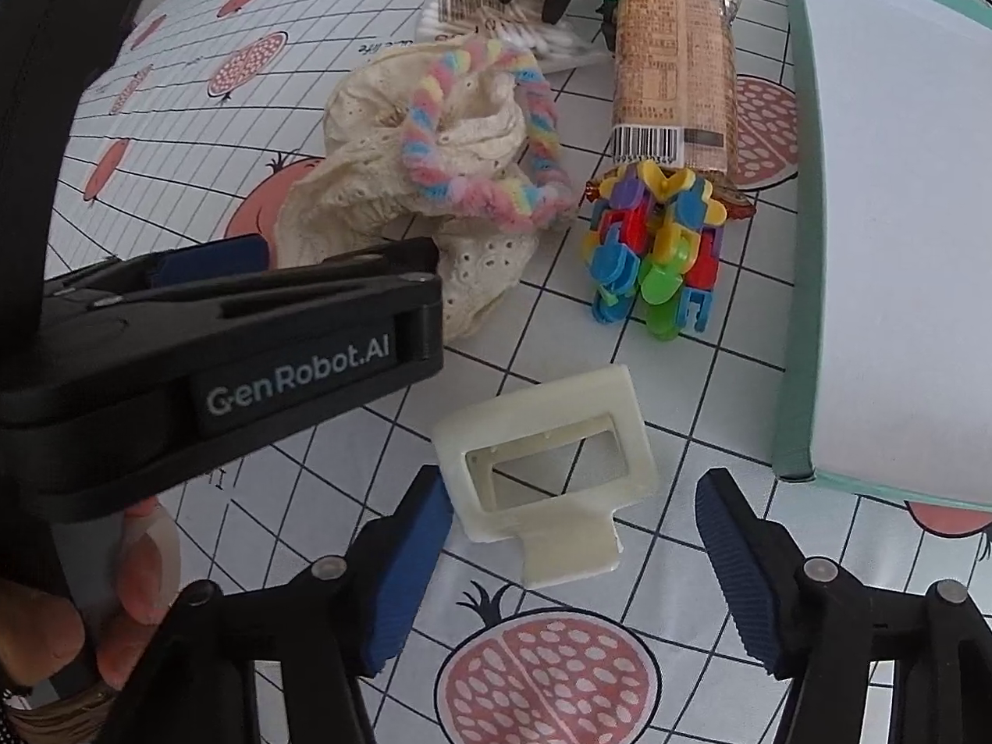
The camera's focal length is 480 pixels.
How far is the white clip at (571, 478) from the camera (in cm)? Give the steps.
Actual size ≈ 4.8 cm
Endpoints: (455, 511), (652, 456)
Size in pixels = √((652 − 455)² + (511 − 456)²) = 205 px
Distance = focal length × actual size / size in pixels = 480 × 4.8 / 205 = 11.2 cm
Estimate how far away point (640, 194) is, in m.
0.119
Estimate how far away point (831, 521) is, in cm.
12.2
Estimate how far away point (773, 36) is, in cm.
18.4
